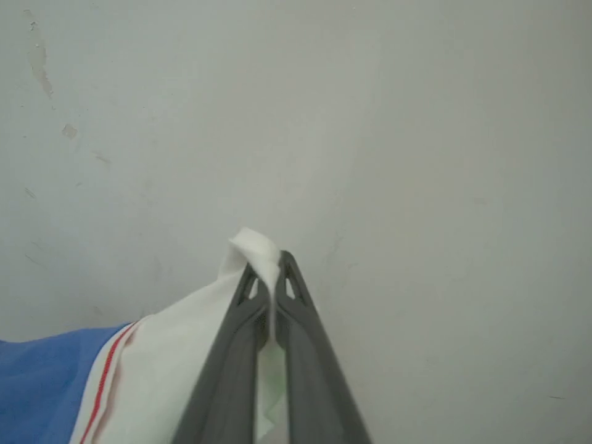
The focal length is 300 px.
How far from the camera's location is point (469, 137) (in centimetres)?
35.8

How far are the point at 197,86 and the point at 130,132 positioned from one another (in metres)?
0.094

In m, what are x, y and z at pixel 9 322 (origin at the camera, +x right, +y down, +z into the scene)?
(-0.411, 0.145, 0.396)

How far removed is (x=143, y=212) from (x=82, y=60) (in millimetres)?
177

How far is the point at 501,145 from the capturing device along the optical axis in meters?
0.363

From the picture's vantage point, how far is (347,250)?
0.396m

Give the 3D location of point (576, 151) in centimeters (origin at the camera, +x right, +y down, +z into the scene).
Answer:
(33.4, -8.4, 37.2)

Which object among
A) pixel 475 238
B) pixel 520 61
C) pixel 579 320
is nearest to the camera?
pixel 520 61

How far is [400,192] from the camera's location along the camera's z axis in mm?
375

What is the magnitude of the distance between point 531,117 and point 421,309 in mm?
271

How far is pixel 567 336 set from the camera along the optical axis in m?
0.471

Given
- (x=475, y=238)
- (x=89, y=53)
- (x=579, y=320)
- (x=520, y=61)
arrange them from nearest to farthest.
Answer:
(x=89, y=53) < (x=520, y=61) < (x=475, y=238) < (x=579, y=320)

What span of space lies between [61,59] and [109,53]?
5.4 cm

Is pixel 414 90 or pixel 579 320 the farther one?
pixel 579 320

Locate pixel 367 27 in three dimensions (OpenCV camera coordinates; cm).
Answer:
(7.2, -19.9, 31.2)

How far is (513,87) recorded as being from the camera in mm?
343

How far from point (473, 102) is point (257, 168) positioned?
0.252 m

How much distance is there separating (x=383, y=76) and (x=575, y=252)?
35.5 cm

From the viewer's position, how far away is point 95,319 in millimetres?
403

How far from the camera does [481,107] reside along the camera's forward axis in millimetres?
348

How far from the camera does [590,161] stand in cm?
37.8

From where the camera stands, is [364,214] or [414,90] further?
[364,214]

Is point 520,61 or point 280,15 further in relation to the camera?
point 520,61
